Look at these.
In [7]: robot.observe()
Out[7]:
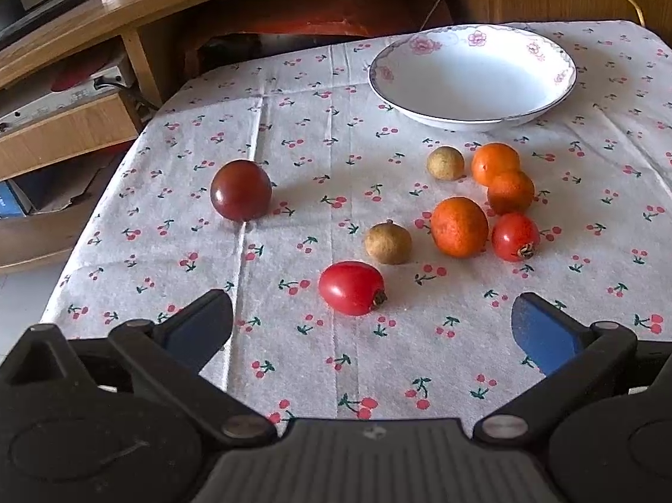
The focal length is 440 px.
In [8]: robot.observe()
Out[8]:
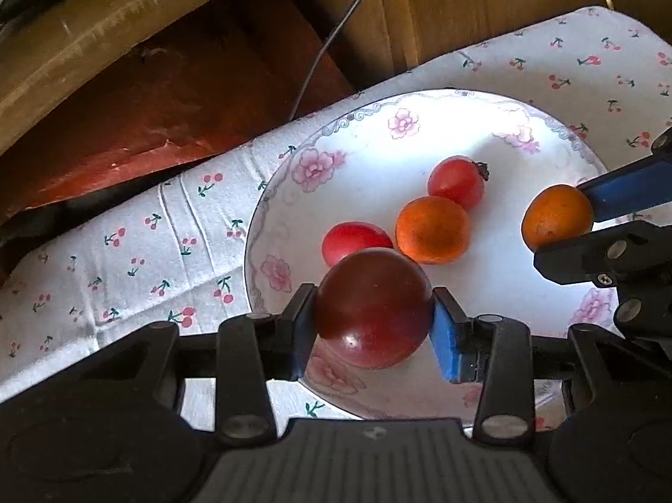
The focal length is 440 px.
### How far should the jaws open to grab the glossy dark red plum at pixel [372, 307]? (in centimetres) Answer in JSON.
{"result_cm": 4}

